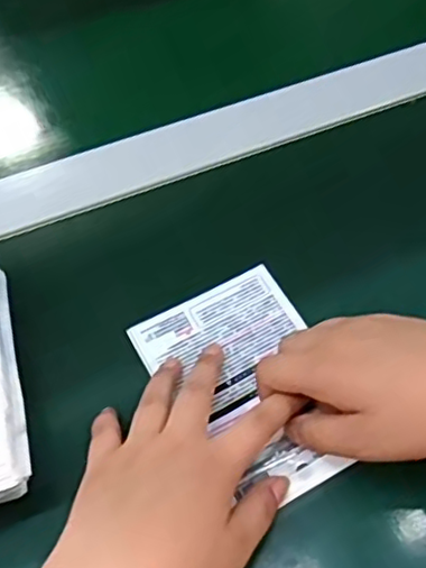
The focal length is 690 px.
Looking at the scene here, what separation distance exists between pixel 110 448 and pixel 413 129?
39.0 cm

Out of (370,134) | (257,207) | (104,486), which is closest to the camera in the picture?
(104,486)

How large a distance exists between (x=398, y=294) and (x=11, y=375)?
37.5 centimetres

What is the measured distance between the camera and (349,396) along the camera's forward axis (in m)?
0.34

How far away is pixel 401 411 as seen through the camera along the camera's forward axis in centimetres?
32.8

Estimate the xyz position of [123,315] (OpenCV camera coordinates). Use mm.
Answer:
(-90, 33, 712)

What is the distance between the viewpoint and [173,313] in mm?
437

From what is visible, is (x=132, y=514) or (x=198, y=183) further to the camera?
(x=198, y=183)

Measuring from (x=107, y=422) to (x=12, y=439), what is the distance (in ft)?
0.17

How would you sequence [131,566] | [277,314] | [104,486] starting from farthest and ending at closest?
[277,314] > [104,486] > [131,566]

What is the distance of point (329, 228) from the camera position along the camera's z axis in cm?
65.7

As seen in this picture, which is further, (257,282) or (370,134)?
(370,134)

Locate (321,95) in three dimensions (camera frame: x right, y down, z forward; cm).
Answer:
(14.1, -24.4, 88.4)

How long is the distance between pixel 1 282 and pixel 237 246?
306mm

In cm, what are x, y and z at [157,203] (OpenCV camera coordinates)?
(-5.5, -8.1, 70.2)

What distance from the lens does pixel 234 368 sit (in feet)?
1.36

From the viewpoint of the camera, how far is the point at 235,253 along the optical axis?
69.5 cm

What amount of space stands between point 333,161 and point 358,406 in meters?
0.36

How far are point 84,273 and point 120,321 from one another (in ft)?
0.20

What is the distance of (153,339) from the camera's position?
1.407ft

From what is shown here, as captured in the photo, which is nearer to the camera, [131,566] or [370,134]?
[131,566]

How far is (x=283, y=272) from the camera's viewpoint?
682 millimetres

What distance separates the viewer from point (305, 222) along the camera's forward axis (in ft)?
2.19
